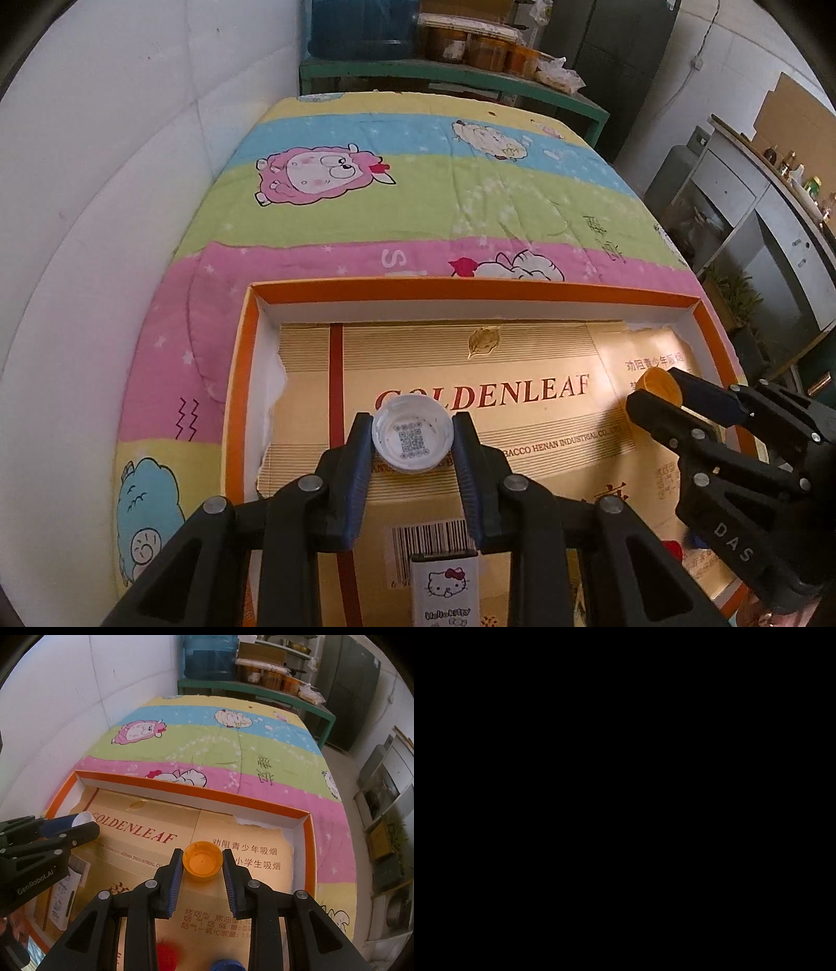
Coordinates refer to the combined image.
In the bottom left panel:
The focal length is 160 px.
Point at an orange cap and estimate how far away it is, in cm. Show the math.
Location: (203, 861)
Edge pixels: (189, 845), (217, 874)
Span in the image = √((217 − 189)² + (874 − 845)²) = 40 px
Actual span ≈ 3.0 cm
Distance = focal length × actual span ÷ span in the image = 160 × 3.0 ÷ 40 = 12.0 cm
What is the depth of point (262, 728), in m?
0.29
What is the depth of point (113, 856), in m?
0.14
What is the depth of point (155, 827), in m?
0.16
